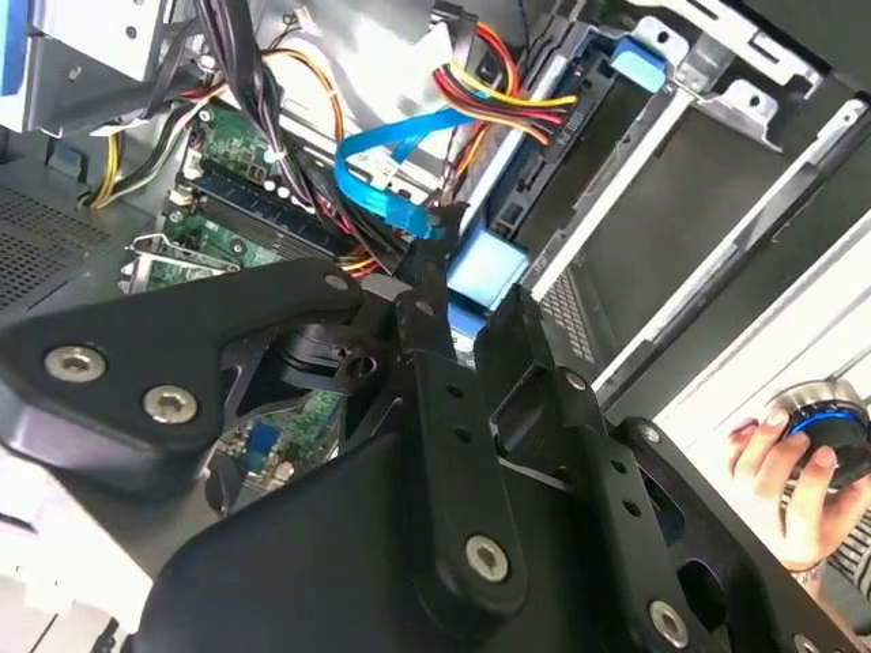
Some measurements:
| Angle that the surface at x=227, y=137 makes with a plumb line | 87 degrees |
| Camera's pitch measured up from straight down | 31 degrees |
